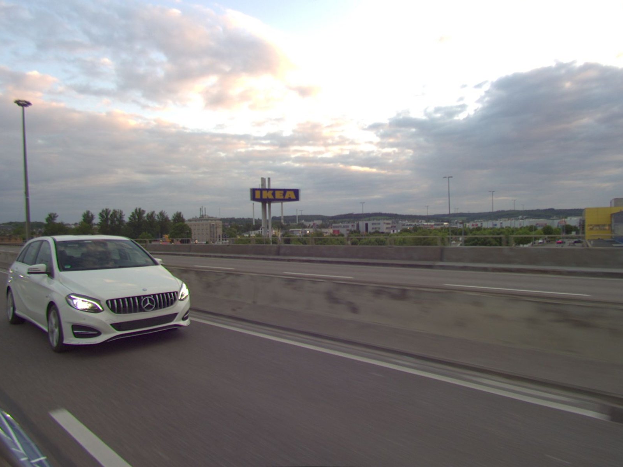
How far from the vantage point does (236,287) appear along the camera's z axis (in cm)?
813

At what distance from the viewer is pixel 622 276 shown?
1066cm

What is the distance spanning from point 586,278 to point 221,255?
1929 centimetres

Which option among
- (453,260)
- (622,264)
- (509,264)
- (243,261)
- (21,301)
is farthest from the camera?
(243,261)

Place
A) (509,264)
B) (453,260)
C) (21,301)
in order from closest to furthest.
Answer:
(21,301), (509,264), (453,260)

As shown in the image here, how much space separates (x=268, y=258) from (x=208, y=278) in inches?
465

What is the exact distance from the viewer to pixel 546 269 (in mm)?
11990

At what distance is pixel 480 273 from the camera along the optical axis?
12.4 metres

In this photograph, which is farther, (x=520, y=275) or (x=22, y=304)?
(x=520, y=275)

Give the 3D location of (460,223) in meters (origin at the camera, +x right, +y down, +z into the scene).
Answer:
(15.47, -0.97, 40.05)

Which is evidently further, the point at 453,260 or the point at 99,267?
the point at 453,260

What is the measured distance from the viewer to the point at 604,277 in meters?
10.6

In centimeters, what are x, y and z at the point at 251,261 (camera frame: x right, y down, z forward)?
(-332, 148, 2146)

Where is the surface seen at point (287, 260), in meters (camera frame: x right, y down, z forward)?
(-1.21, 1.32, 19.71)

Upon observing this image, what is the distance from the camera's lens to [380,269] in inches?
583

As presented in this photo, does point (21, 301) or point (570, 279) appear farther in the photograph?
point (570, 279)

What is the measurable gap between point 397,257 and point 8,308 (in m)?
12.9

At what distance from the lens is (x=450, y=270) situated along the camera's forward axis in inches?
545

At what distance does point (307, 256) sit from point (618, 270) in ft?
41.0

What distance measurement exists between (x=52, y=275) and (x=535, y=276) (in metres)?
11.9

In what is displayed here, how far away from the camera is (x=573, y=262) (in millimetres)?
12028

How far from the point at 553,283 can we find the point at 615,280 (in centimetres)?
198

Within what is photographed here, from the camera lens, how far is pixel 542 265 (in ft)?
40.8
